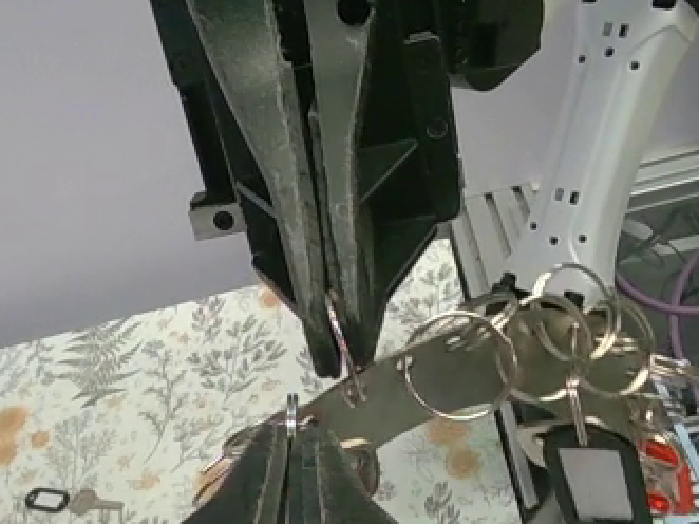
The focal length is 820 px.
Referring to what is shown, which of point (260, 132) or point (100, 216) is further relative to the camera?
point (100, 216)

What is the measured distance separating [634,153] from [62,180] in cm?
56.6

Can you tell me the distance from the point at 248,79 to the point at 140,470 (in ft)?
1.982

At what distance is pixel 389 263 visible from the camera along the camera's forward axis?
0.207 m

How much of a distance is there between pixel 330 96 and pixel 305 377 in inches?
23.48

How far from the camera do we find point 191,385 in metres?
0.786

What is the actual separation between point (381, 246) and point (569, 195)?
359 mm

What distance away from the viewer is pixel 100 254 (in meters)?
0.904

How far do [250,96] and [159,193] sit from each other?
70.2cm

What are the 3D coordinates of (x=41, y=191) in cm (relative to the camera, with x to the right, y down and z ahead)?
(-32.1, -7.4, 84.8)

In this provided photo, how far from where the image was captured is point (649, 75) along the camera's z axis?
525 millimetres

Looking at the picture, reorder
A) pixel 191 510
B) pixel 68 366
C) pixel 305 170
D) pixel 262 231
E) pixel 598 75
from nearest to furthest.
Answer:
pixel 305 170
pixel 262 231
pixel 598 75
pixel 191 510
pixel 68 366

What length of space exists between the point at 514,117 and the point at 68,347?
52.9cm

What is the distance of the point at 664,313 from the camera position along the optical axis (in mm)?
711

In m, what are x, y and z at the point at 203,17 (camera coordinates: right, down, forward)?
(-0.034, -0.056, 0.192)

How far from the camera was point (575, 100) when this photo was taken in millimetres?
547

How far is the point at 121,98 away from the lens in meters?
0.795

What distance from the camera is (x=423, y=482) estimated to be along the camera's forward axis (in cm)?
64.2

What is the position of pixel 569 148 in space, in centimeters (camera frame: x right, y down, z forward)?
(14.1, -7.2, 54.6)

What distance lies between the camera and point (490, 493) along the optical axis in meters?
0.621

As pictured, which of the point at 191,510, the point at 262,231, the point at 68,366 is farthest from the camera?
the point at 68,366

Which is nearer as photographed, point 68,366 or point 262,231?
point 262,231
